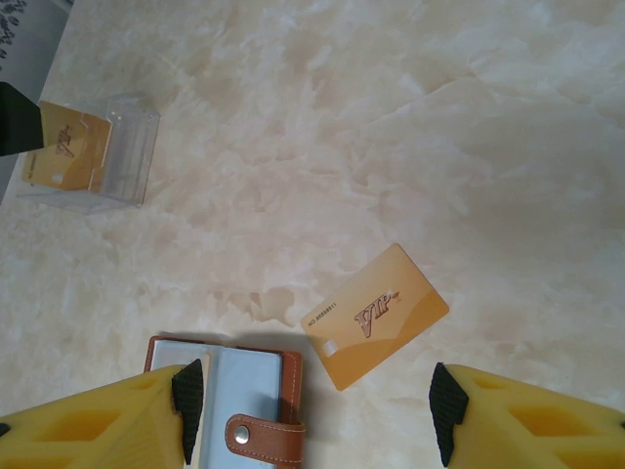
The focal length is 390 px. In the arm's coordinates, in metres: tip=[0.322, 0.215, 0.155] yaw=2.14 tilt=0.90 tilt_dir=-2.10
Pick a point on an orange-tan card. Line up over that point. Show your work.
Orange-tan card: pixel (389, 303)
Spot straight below the gripper: (444, 373)
Offset right in the picture ~ -0.029 m
Offset up in the picture ~ 0.041 m
Picture right, in the arm's axes = (cos(yaw), sin(yaw)) = (cos(2.14), sin(2.14)) = (-0.539, 0.842)
Picture up, in the arm's axes = (-sin(yaw), cos(yaw)) = (-0.842, -0.539)
Move = offset right * picture right + offset up * picture up = -0.029 * (-0.539, 0.842) + 0.041 * (-0.842, -0.539) = (-0.019, -0.047) m
Goal = tip + move = (0.322, 0.215) + (-0.019, -0.047) = (0.303, 0.168) m
Length of the move = sqrt((-0.019)**2 + (-0.047)**2) = 0.051 m
Already lined up (within 0.02 m)? 0.051 >= 0.02, so no
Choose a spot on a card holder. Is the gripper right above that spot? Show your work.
Card holder: pixel (274, 444)
Spot straight below the gripper: (444, 373)
Offset right in the picture ~ -0.089 m
Offset up in the picture ~ -0.038 m
Picture right, in the arm's axes = (cos(yaw), sin(yaw)) = (cos(2.14), sin(2.14)) = (-0.539, 0.842)
Picture up, in the arm's axes = (-sin(yaw), cos(yaw)) = (-0.842, -0.539)
Move = offset right * picture right + offset up * picture up = -0.089 * (-0.539, 0.842) + (-0.038) * (-0.842, -0.539) = (0.080, -0.054) m
Goal = tip + move = (0.322, 0.215) + (0.080, -0.054) = (0.402, 0.161) m
Length of the move = sqrt(0.080**2 + (-0.054)**2) = 0.097 m
Lined up (within 0.02 m)? 0.097 >= 0.02, so no
